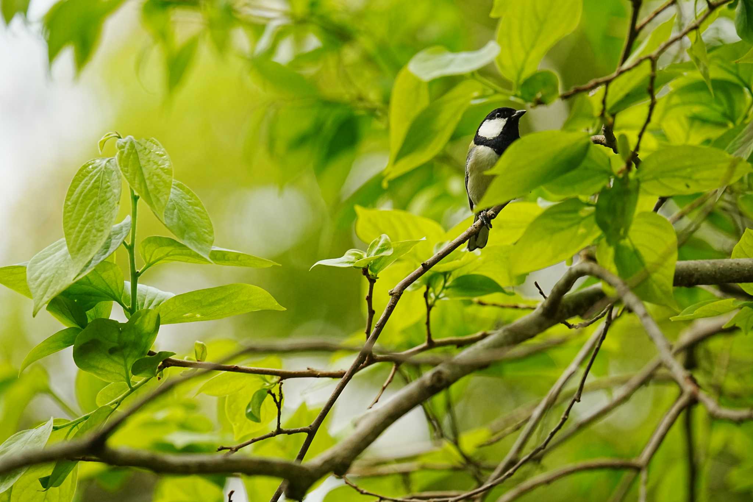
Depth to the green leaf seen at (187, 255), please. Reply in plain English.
Approximately 57.1cm.

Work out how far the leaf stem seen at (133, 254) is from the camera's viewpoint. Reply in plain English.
I'd estimate 57.4cm.

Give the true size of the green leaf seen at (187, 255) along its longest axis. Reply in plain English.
I make the green leaf seen at (187, 255) about 10.0cm.

